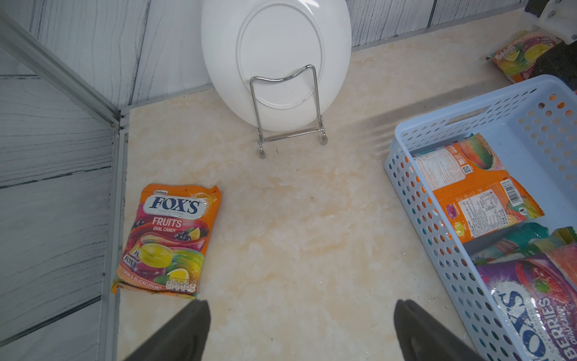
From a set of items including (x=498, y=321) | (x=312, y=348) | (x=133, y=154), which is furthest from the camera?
(x=133, y=154)

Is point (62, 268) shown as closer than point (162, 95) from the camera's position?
Yes

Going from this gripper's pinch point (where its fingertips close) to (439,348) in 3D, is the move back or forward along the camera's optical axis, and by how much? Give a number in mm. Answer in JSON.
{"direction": "back", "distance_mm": 32}

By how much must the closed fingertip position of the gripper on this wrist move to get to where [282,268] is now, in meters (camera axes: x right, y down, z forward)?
(-0.018, 0.056, 0.201)

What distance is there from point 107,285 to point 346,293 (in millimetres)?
392

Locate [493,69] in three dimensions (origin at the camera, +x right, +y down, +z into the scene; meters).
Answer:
(0.388, -0.225, 0.396)

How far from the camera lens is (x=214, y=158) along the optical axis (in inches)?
14.31

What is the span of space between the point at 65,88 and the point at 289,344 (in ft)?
1.74

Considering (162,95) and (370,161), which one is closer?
(370,161)

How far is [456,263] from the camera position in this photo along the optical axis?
0.789 feet

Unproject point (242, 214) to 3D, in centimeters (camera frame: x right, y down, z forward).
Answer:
(-8.5, 3.6, 32.6)

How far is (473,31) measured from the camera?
0.43 meters

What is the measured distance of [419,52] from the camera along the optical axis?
42.0cm

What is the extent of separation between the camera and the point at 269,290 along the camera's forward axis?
28.8 cm

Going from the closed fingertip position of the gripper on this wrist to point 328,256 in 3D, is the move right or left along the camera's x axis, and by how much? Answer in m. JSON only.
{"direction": "right", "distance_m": 0.048}

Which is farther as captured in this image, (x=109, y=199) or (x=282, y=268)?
(x=109, y=199)

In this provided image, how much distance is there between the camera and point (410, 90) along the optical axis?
389 millimetres

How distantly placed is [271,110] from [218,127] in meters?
0.14

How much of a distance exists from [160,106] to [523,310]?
62.1cm

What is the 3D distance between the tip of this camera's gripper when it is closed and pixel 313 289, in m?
0.21

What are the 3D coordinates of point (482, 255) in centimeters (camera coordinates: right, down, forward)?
(25.0, 8.0, 26.9)

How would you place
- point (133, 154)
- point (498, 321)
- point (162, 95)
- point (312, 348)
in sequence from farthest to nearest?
1. point (162, 95)
2. point (133, 154)
3. point (312, 348)
4. point (498, 321)

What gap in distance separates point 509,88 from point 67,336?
2.297 feet

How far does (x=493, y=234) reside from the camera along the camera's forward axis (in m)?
0.29

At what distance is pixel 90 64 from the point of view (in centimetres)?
35.8

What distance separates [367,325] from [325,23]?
358 millimetres

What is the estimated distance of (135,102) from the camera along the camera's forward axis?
0.43 metres
